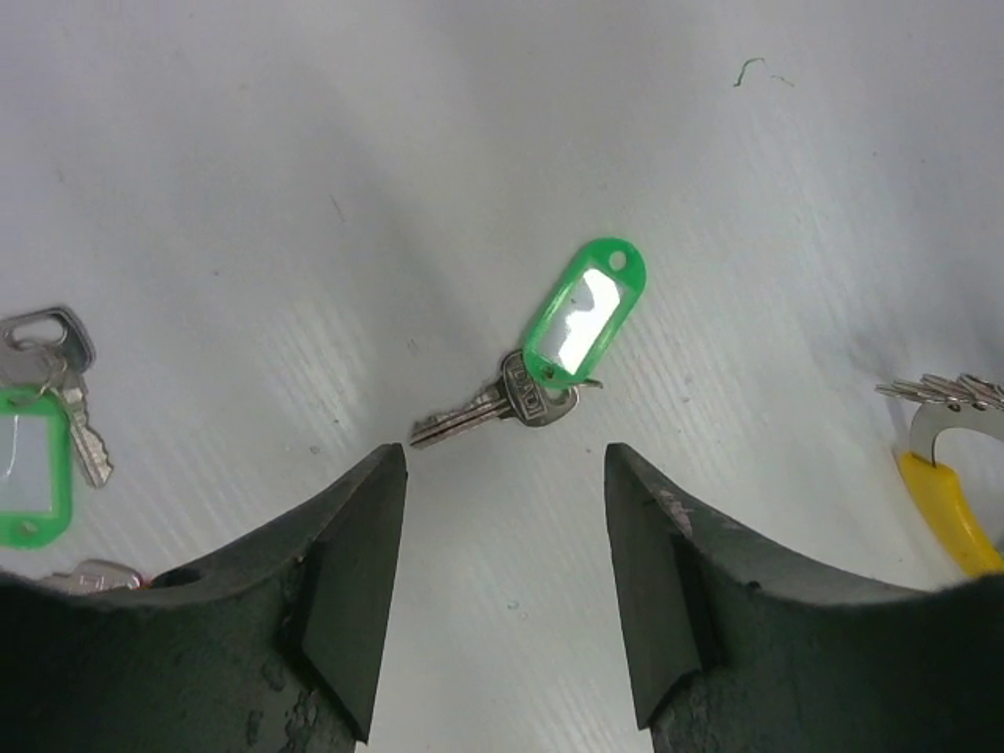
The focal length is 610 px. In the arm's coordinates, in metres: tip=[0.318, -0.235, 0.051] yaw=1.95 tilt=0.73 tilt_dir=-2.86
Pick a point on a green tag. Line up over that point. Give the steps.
Green tag: at (601, 286)
Where the gripper would land: (492, 420)
Gap right in the image: about 0.032 m
Gap up in the image: about 0.040 m
Image right, in the arm's axes = (cos(yaw), sin(yaw)) = (cos(1.95), sin(1.95)) = (-0.370, 0.929)
Image up, in the arm's axes = (-sin(yaw), cos(yaw)) = (-0.929, -0.370)
Move = gap right * image right + gap up * image up = 0.032 * (-0.370, 0.929) + 0.040 * (-0.929, -0.370) = (-0.049, 0.015) m
New position = tip + move = (0.318, -0.235) + (-0.049, 0.015) = (0.269, -0.220) m
Distance to move = sqrt((-0.049)^2 + 0.015^2) = 0.051 m
Lined up to begin with (within 0.02 m)? 0.051 >= 0.02, so no
